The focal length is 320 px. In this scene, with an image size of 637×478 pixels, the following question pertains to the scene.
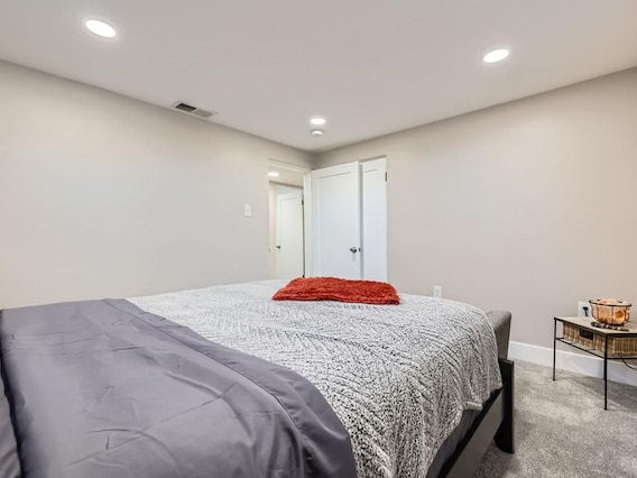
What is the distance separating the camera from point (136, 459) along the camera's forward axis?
17.4 inches

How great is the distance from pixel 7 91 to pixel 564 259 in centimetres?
414

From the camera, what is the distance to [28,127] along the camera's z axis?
2.18 meters

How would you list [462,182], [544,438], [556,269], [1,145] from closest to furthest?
[544,438] → [1,145] → [556,269] → [462,182]

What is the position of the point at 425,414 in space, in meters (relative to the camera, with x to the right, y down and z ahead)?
(0.29, 0.47, 0.85)

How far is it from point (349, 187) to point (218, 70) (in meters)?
2.03

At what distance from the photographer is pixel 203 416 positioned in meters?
0.54

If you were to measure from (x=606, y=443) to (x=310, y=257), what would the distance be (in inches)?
127

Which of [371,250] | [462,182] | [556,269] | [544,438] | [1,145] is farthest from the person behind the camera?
[371,250]

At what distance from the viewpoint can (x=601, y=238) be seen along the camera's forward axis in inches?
91.6

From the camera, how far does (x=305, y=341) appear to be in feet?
3.15

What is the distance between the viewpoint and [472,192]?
2966mm

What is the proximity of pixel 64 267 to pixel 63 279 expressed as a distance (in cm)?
9

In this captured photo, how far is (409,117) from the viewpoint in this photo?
3045 millimetres

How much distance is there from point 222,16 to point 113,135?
144 cm

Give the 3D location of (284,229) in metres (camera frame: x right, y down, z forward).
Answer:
(-0.61, -0.17, 5.73)

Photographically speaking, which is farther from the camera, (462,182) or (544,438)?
(462,182)

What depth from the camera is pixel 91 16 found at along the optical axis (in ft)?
5.55

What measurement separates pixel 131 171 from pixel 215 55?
122 centimetres

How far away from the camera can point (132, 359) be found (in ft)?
2.63

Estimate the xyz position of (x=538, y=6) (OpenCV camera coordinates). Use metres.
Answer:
(1.12, -1.18, 1.60)

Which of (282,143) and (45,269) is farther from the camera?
(282,143)

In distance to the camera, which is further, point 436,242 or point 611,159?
point 436,242
